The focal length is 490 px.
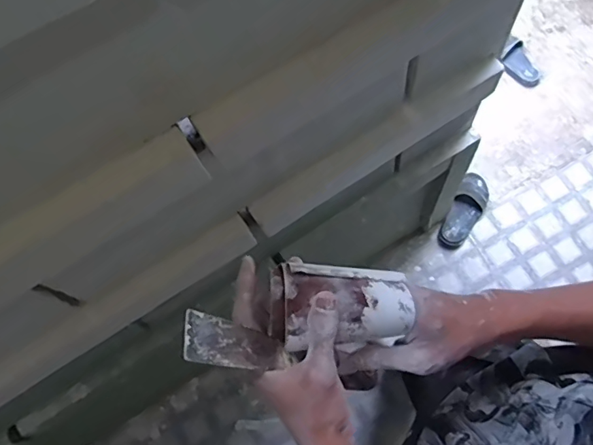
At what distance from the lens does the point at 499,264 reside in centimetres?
156.4

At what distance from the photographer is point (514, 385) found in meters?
0.474

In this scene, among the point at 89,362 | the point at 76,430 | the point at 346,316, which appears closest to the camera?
the point at 346,316

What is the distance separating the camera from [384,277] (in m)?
0.396

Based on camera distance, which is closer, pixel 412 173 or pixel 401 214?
pixel 412 173

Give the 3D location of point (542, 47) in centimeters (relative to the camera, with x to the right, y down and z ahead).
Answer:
(97.0, -68.8, 187.6)

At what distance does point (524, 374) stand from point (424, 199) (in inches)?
42.03

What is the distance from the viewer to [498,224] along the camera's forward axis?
161.0cm

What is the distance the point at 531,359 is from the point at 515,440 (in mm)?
112

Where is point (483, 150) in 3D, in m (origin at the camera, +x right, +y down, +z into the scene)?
(0.671, -0.257, 1.720)

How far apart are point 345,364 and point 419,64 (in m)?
0.528

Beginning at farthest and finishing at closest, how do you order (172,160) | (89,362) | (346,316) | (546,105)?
(546,105), (89,362), (172,160), (346,316)

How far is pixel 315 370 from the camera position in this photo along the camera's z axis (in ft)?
1.155

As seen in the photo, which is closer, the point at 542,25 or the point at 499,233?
the point at 499,233

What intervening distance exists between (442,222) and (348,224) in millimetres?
591

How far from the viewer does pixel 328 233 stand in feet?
3.755

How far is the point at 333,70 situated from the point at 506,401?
0.495 metres

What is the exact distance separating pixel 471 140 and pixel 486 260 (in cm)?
59.2

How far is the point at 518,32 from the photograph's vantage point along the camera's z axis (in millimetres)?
1905

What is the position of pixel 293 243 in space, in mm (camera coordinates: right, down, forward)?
(-4, 47, 1096)

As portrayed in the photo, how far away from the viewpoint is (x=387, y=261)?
162.7 cm

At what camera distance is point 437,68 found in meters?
0.777

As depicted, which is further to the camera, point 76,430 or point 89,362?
point 76,430
